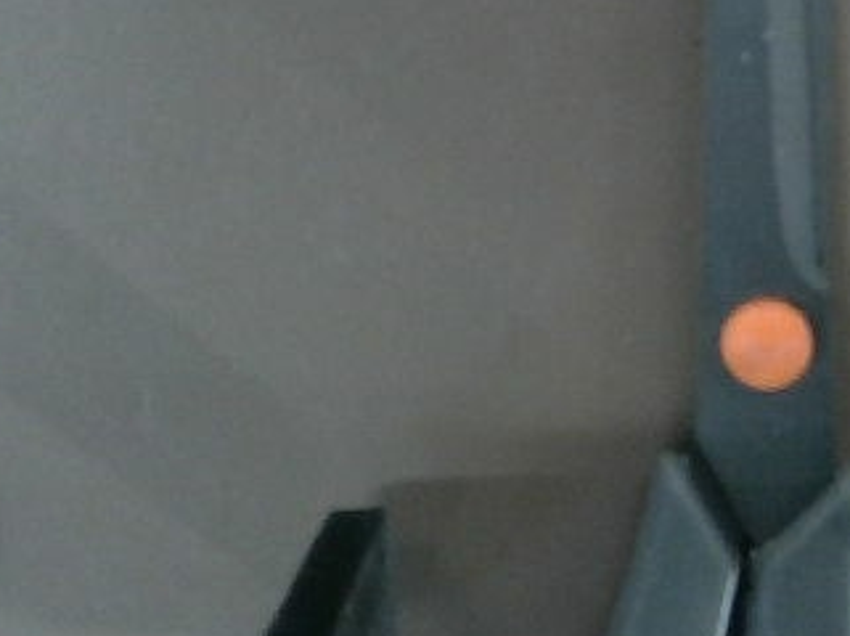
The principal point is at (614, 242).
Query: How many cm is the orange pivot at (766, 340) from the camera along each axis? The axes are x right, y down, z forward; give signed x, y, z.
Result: (1.7, 1.1, 13.5)
